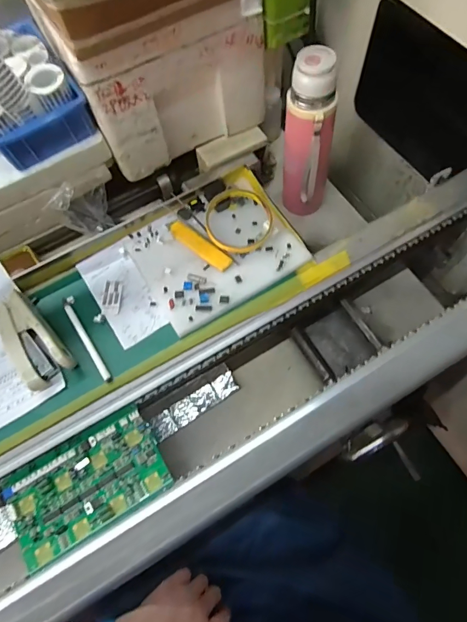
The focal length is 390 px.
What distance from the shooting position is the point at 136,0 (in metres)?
0.422

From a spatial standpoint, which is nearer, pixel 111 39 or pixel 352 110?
pixel 111 39

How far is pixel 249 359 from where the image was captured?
0.554 metres

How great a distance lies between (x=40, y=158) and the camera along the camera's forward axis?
52.7cm

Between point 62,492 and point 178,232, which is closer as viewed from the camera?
point 62,492

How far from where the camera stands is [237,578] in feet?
1.600

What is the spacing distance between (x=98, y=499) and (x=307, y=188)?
0.476 meters

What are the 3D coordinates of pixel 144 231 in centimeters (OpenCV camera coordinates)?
(-11.4, -10.4, 50.6)

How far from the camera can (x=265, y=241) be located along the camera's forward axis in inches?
19.07

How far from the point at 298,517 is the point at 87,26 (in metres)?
0.624

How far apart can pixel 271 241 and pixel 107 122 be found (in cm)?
27.2

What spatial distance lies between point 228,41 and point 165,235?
0.271 meters

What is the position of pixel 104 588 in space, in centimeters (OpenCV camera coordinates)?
(-12.0, 25.9, 37.4)

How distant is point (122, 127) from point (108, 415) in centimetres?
37.6

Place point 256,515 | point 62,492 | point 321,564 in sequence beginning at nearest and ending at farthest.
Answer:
point 62,492 → point 321,564 → point 256,515

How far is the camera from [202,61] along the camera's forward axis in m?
0.514

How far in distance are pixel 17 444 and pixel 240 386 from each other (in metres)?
0.271

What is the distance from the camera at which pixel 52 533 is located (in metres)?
0.397

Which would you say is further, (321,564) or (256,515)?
(256,515)

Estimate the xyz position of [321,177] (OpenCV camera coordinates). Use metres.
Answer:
(0.130, -0.197, 0.570)

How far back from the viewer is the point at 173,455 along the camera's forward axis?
0.519 meters

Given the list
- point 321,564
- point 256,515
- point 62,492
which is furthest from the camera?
point 256,515

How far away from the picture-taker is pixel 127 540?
38.2 centimetres
